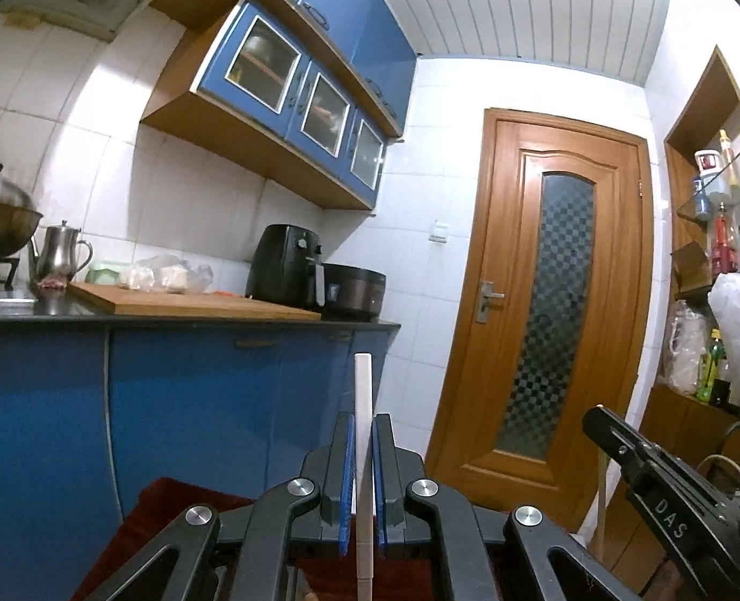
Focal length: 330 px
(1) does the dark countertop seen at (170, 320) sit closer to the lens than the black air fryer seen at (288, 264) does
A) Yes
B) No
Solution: A
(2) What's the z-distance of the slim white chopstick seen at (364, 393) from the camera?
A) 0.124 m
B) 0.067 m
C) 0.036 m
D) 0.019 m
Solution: A
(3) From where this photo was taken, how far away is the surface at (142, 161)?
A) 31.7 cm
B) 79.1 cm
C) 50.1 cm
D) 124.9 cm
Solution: B
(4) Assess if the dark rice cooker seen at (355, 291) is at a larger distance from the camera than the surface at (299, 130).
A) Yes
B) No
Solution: A
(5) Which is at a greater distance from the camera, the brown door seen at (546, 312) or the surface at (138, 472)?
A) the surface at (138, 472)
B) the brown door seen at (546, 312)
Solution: B
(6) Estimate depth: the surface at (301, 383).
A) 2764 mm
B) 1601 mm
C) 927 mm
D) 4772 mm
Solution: C
